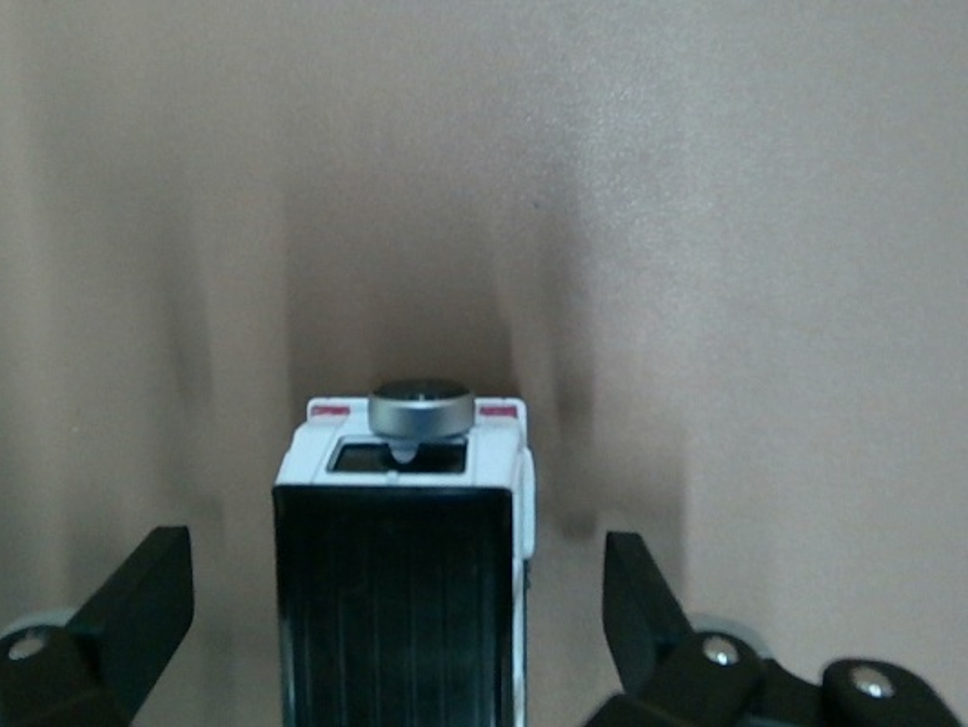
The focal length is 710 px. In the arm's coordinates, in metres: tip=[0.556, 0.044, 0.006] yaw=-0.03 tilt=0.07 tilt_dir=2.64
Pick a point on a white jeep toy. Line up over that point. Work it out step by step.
White jeep toy: pixel (405, 591)
Where the gripper would land: (404, 549)
Gap right in the picture ≈ 0.005 m
Gap up in the picture ≈ 0.009 m, after correcting for the viewing angle (in raw pixels, the point is below the landing spot)
Picture right, in the arm's axes = (cos(yaw), sin(yaw)) = (cos(-0.03), sin(-0.03)) = (1.000, -0.030)
Picture up, in the arm's axes = (-sin(yaw), cos(yaw)) = (0.030, 1.000)
Move = gap right × picture right + gap up × picture up = 0.005 × (1.000, -0.030) + 0.009 × (0.030, 1.000) = (0.005, 0.009) m
Target = tip + move = (0.556, 0.044) + (0.005, 0.009) = (0.561, 0.053) m
Length of the move = √(0.005² + 0.009²) = 0.010 m
Lined up before moving (within 0.02 m)? 0.010 < 0.02, so yes
